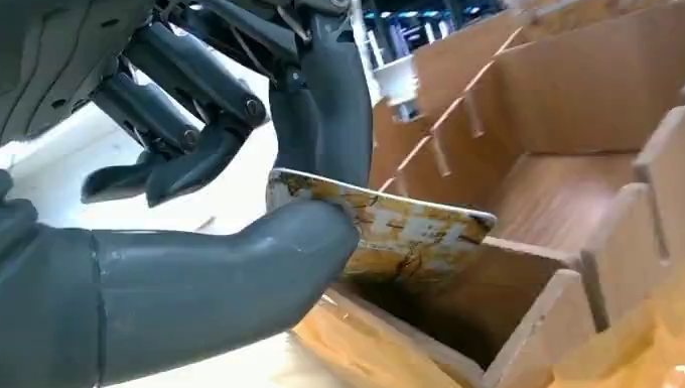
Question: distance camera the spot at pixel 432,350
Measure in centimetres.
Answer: 10

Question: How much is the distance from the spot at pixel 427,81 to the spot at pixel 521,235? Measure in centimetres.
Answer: 12

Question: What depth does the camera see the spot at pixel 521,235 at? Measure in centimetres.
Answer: 18

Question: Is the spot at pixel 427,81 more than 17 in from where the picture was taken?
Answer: No.

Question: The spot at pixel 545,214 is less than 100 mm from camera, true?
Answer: No.

